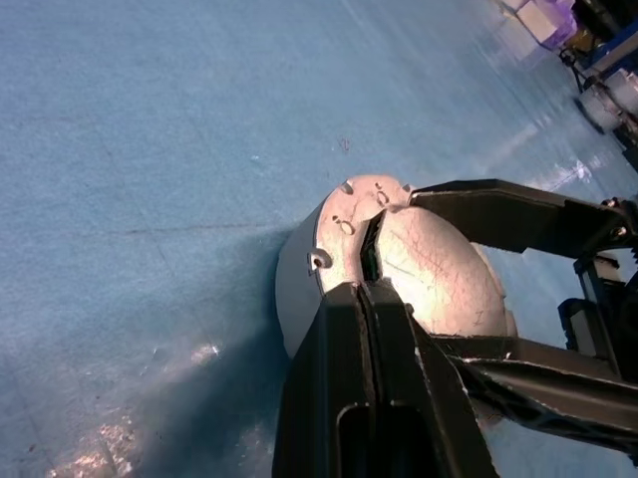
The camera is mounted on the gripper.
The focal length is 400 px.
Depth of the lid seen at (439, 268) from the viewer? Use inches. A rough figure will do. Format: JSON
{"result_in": 6}

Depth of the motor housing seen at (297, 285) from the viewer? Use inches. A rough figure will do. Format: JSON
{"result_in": 5}

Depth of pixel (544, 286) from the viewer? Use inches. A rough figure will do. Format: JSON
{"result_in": 10}

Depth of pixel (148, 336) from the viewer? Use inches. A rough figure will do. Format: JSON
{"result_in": 4}

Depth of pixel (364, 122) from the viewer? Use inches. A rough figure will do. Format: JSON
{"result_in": 9}

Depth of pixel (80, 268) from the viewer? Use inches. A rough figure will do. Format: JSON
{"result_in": 4}

